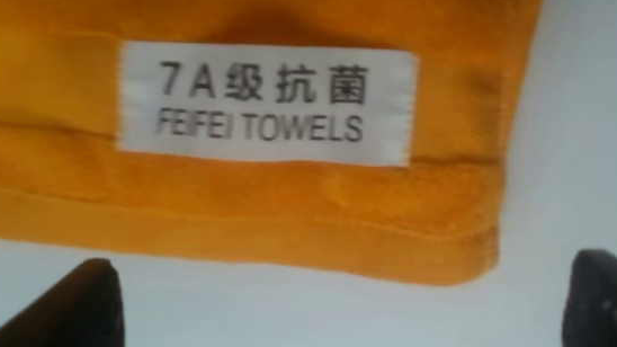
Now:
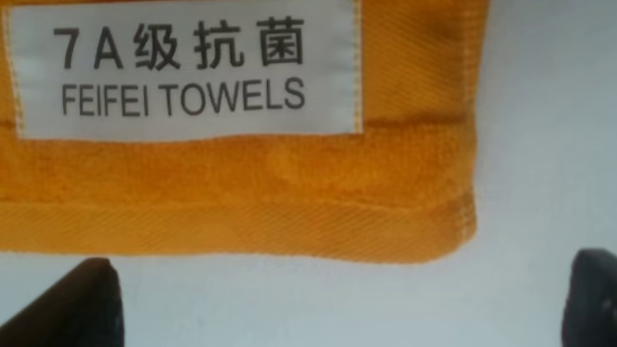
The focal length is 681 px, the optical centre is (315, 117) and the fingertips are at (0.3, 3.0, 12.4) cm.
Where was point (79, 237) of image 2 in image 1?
[152, 239]
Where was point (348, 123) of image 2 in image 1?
[396, 157]
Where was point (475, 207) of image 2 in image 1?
[499, 241]
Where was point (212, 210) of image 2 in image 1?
[269, 224]
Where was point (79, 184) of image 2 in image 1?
[160, 192]
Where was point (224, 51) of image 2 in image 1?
[300, 89]
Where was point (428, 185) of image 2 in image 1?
[459, 217]
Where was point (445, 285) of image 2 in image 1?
[465, 310]
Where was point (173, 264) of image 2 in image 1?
[227, 271]
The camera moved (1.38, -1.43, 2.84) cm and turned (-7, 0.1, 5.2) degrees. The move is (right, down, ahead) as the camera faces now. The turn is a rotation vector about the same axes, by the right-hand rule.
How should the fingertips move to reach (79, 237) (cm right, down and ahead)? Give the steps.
Match in image 1: (152, 239)
Lens distortion: small
Corrected for the turn = (152, 239) rotated by (7, -0.1, -5.2) degrees = (161, 169)
Parallax in x = 161 - 79 = 82 px
Pixels from centre = 161 - 315 = -154 px
Depth = (focal length * move right - pixels from centre * move ahead) / parallax = (681 * 1.38 - (-154) * 2.84) / 82 = (939.78 - (-437.36)) / 82 = 1377.14 / 82 = 16.8 cm
Right of the camera = (x - centre x) * depth / focal length = (79 - 315) * 16.8 / 681 = -5.8 cm
Down from the camera = (y - centre y) * depth / focal length = (237 - 117) * 16.8 / 681 = 3.0 cm
From the fingertips = (right, down, depth) - fingertips = (-5.8, 3.0, 16.8) - (0.3, 3.0, 12.4) = (-6.1, 0.0, 4.4) cm
If I closed now, would that point be between the fingertips? no
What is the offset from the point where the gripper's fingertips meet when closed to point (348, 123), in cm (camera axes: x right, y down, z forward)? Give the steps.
Match in image 1: (396, 157)
Lens distortion: small
Corrected for the turn = (396, 157) rotated by (7, -0.1, -5.2) degrees = (394, 66)
Parallax in y = 66 - 123 = -57 px
Pixels from centre = 66 - 117 = -51 px
Depth = (focal length * move down - pixels from centre * move ahead) / parallax = (681 * (-1.43) - (-51) * 2.84) / (-57) = (-973.83 - (-144.84)) / (-57) = -828.99 / (-57) = 14.5 cm
Right of the camera = (x - centre x) * depth / focal length = (348 - 315) * 14.5 / 681 = 0.7 cm
Down from the camera = (y - centre y) * depth / focal length = (123 - 117) * 14.5 / 681 = 0.1 cm
From the fingertips = (right, down, depth) - fingertips = (0.7, 0.1, 14.5) - (0.3, 3.0, 12.4) = (0.4, -2.9, 2.1) cm
If I closed now, would that point be between the fingertips? no
